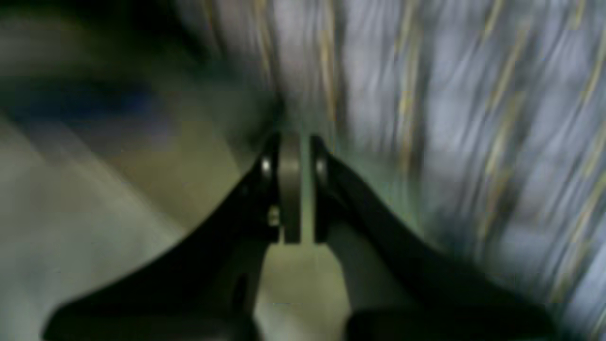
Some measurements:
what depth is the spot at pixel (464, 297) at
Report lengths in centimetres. The camera is 4.7 cm from the spot at pixel (464, 297).
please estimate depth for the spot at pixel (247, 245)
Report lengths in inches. 2.9 in.
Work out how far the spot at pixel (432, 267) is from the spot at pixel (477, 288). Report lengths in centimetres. Around 0.8 cm.
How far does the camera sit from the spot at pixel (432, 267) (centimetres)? Roughly 5.4 cm.
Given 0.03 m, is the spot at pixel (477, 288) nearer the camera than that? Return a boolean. false
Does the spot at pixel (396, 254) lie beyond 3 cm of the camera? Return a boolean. true
